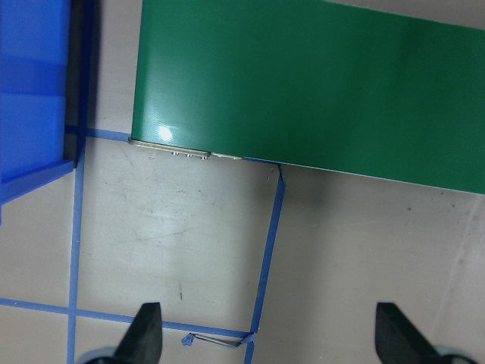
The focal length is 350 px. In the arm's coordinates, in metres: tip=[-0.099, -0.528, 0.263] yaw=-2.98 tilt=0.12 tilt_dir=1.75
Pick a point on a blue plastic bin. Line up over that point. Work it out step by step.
Blue plastic bin: pixel (34, 26)
Spot straight below the gripper: (254, 181)
Error right in the picture ≈ -0.199 m
Error up in the picture ≈ 0.161 m
Picture right, in the arm's axes = (cos(yaw), sin(yaw)) = (cos(-2.98), sin(-2.98)) = (-0.987, -0.161)
Picture up, in the arm's axes = (-sin(yaw), cos(yaw)) = (0.161, -0.987)
Move = error right * picture right + error up * picture up = -0.199 * (-0.987, -0.161) + 0.161 * (0.161, -0.987) = (0.222, -0.127) m
Target = tip + move = (-0.099, -0.528) + (0.222, -0.127) = (0.123, -0.655) m
Distance to move = sqrt(0.222^2 + (-0.127)^2) = 0.256 m
Already lined up (within 0.02 m)? 0.256 >= 0.02, so no
